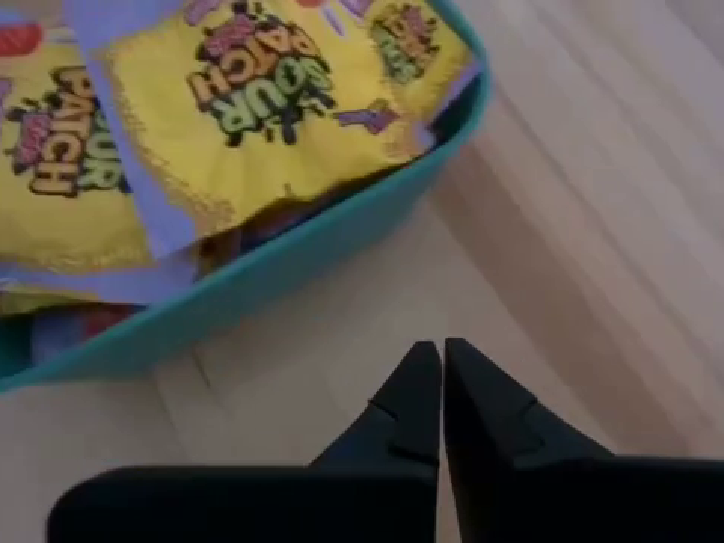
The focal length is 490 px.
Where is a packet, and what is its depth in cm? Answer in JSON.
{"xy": [257, 112], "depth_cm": 12.2}
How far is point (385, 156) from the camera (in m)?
0.12
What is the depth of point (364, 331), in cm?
16.5
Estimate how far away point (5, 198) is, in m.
0.12
